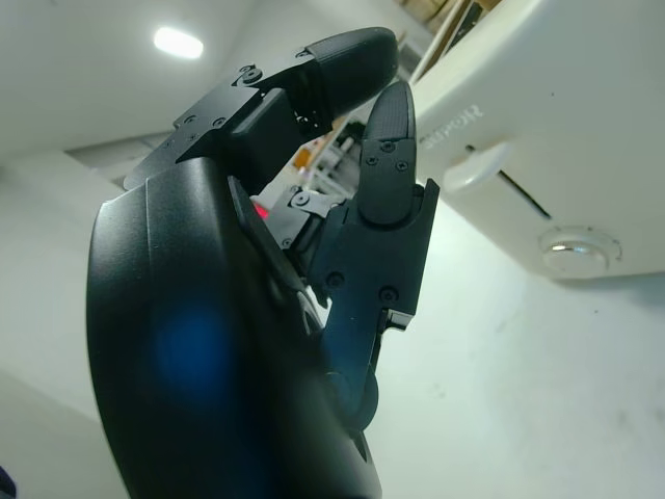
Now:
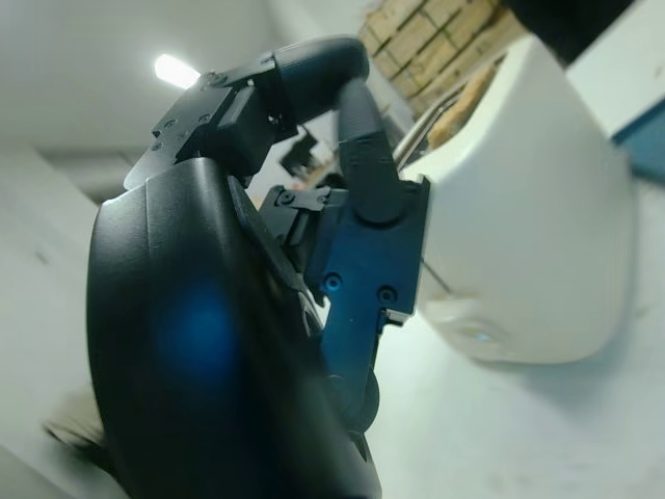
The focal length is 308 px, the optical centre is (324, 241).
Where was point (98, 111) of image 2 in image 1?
[111, 101]
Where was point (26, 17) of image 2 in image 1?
[21, 16]
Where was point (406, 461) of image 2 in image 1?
[489, 401]
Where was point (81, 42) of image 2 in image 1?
[78, 31]
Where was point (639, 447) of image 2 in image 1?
out of view
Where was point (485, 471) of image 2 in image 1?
[595, 405]
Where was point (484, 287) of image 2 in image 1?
[585, 181]
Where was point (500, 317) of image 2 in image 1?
[605, 219]
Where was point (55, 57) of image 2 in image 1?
[58, 52]
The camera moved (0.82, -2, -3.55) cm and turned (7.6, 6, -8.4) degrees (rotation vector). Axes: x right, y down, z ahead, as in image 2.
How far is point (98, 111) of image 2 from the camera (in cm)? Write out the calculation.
In image 1: (111, 101)
Lens distortion: small
Corrected for the turn = (111, 101) rotated by (-7.6, -6, 8.4) degrees = (95, 107)
Parallax in y = 107 - 111 = -4 px, too small to triangulate
Depth ~ 266.0 cm
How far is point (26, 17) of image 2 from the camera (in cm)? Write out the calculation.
In image 1: (21, 16)
Lens distortion: too large to triangulate
Depth ~ 178.6 cm
